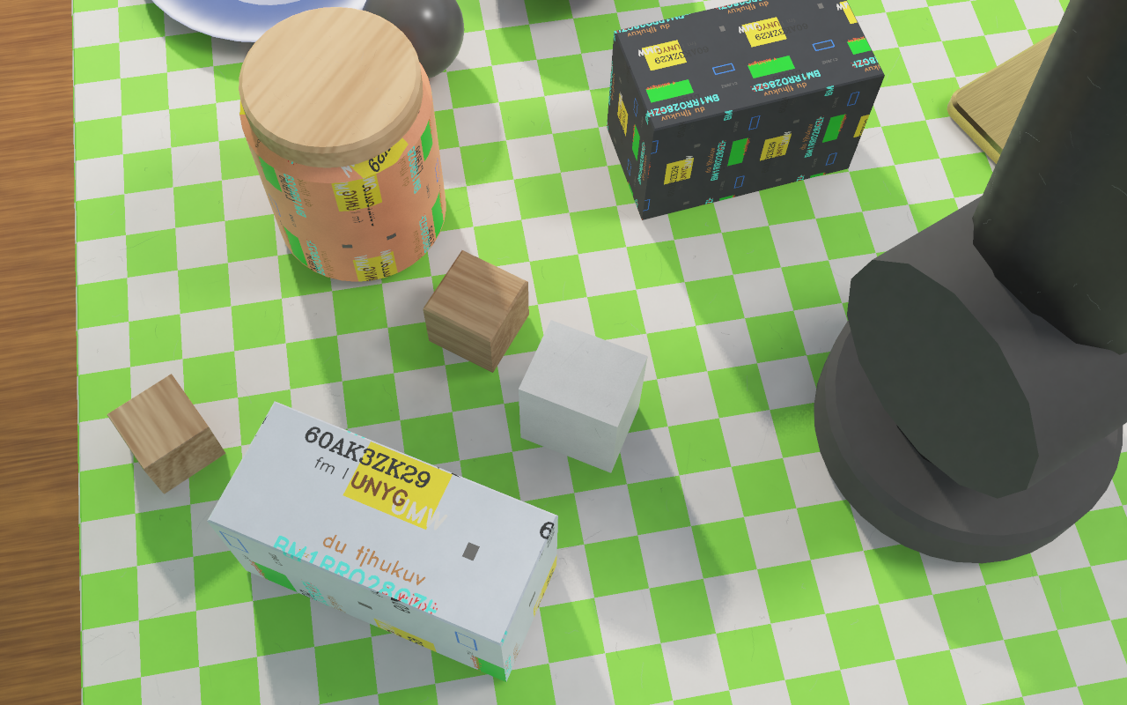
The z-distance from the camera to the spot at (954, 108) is 27.0 inches.
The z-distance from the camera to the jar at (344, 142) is 21.3 inches.
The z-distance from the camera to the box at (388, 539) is 20.0 inches.
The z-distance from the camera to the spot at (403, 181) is 22.8 inches.
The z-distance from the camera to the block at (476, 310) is 23.5 inches.
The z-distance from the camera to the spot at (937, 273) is 17.9 inches.
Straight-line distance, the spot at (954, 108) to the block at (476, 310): 11.6 inches.
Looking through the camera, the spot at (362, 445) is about 20.7 inches away.
